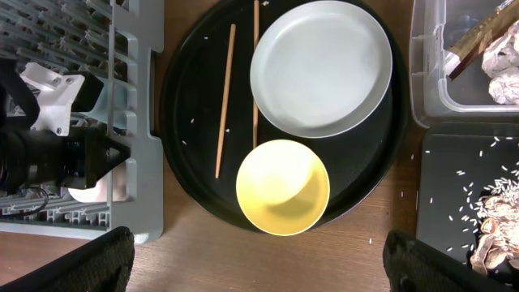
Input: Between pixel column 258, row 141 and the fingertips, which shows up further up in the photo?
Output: In the photo, pixel column 258, row 141 appears further up.
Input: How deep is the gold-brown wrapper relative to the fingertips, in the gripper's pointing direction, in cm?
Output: 24.7 centimetres more.
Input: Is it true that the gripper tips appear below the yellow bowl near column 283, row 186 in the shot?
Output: Yes.
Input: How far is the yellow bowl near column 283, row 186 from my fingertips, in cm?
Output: roughly 28.4 centimetres
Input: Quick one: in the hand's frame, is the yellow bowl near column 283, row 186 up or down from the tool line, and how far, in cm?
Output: For the arm to point straight at the yellow bowl near column 283, row 186, its up/down shift in gripper coordinates is 13.8 centimetres down.
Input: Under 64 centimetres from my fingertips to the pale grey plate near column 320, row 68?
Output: Yes
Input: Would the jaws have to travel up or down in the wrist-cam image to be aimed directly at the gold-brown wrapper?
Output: It has to go up to point at the gold-brown wrapper.
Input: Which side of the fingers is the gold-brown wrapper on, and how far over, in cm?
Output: Best guess: 24.4 centimetres to the right.
